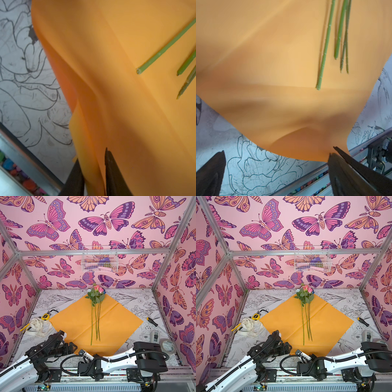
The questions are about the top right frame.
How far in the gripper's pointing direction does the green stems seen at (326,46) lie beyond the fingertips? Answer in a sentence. Along the gripper's pointing direction, the green stems seen at (326,46) lies ahead of the fingertips by 14.4 cm.
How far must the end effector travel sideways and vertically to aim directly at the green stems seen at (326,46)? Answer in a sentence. The gripper is lined up with the green stems seen at (326,46) once it moves 8.4 cm right and 5.7 cm up.
